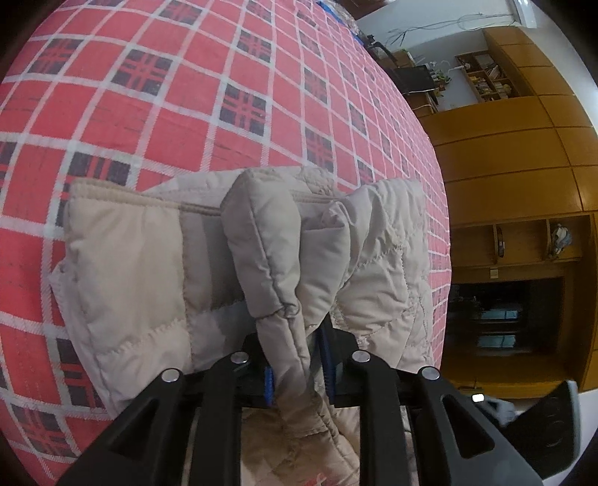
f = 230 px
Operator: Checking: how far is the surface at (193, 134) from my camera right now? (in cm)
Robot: 11.6
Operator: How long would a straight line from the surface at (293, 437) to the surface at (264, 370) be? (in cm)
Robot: 6.9
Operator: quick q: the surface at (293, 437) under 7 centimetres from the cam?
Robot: no
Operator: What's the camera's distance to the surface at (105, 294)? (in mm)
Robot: 69
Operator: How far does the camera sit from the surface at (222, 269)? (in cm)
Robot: 11.2
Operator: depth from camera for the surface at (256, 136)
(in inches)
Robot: 5.8
